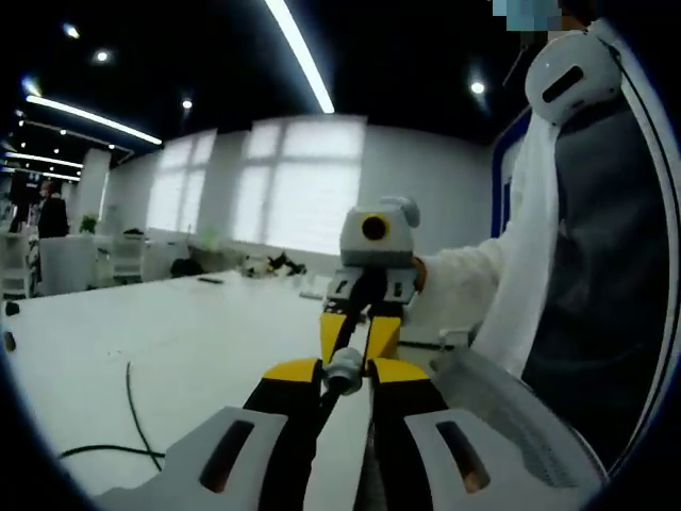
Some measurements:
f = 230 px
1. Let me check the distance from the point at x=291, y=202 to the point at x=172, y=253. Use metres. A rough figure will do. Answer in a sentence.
Between the point at x=291, y=202 and the point at x=172, y=253, the distance is 1.5 m.
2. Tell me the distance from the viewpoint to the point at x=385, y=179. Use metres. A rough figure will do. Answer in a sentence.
From where the picture was taken, the point at x=385, y=179 is about 2.4 m away.
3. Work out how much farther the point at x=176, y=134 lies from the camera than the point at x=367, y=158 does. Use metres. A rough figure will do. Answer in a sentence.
The range offset of the point at x=176, y=134 beyond the point at x=367, y=158 is 0.4 m.
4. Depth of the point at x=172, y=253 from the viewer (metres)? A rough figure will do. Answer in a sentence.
The photo places the point at x=172, y=253 at a depth of 1.9 m.
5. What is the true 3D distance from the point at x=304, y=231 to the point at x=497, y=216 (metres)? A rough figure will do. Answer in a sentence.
The estimated distance from the point at x=497, y=216 to the point at x=304, y=231 is 2.3 m.
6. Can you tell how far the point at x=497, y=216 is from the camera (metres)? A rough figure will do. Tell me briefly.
The depth of the point at x=497, y=216 is 2.1 m.
